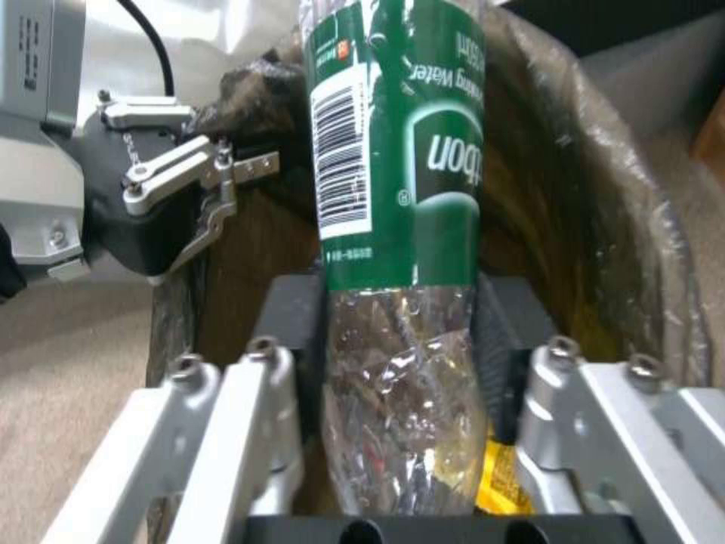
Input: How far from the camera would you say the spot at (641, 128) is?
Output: 670 mm
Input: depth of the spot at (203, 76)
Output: 416 mm
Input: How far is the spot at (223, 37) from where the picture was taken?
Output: 391 mm
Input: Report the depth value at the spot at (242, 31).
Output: 390 mm
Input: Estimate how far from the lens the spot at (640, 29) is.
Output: 538 mm
